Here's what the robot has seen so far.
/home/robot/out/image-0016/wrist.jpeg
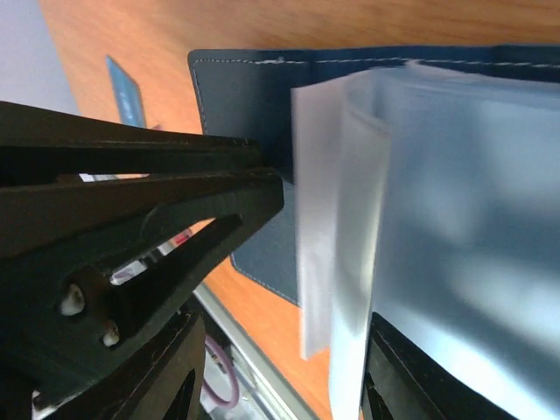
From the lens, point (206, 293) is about 0.32m away.
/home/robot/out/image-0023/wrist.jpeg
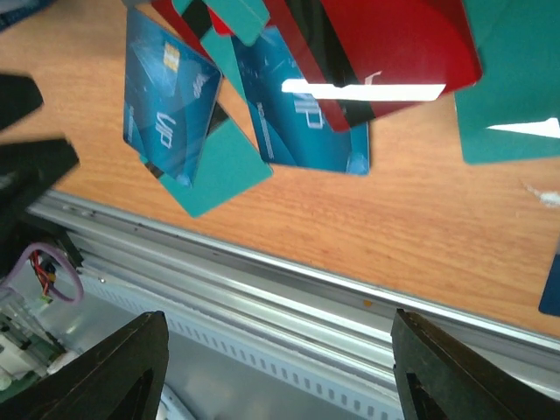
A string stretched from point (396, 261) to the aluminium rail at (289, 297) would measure 0.09m.
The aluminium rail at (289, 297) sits 0.24m from the camera.
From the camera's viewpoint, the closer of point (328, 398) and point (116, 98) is point (116, 98).
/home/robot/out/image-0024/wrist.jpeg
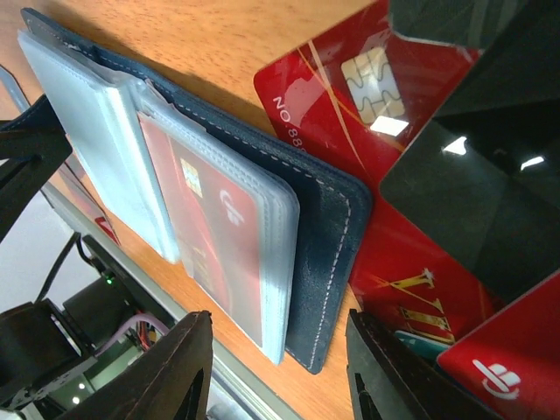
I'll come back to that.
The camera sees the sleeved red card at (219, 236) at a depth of 0.11m.
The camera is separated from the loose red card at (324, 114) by 0.06m.
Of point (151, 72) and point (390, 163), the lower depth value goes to point (390, 163).
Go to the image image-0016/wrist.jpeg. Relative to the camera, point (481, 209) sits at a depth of 0.08m.
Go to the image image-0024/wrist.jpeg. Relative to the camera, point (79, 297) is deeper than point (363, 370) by 0.29m.
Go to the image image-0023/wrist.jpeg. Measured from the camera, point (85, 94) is 0.20m away.
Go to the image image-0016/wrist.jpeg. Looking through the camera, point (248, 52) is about 0.12m away.
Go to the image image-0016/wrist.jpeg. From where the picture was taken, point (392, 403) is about 0.07m away.
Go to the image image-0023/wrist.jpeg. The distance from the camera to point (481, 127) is 0.12m.
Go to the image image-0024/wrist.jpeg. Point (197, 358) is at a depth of 0.08m.
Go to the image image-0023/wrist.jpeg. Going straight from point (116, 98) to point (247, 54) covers 0.10m.
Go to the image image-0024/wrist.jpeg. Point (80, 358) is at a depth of 0.35m.
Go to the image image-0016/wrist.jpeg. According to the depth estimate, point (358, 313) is 0.08m from the camera.
